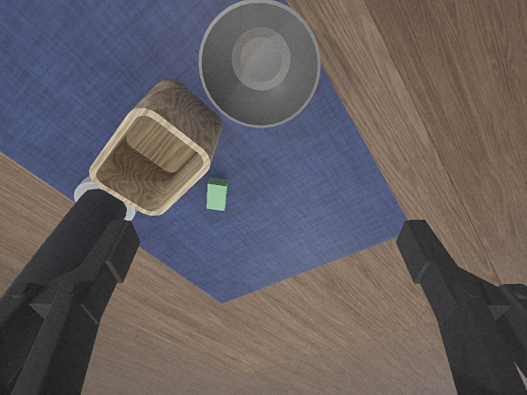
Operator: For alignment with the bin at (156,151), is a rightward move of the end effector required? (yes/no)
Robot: no
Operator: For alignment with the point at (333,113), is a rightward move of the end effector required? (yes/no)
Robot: yes
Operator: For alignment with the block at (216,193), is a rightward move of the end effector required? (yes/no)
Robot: no
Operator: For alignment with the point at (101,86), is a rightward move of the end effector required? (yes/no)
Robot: no
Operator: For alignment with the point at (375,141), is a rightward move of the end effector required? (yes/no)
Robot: yes
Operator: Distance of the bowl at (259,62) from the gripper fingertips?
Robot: roughly 26cm
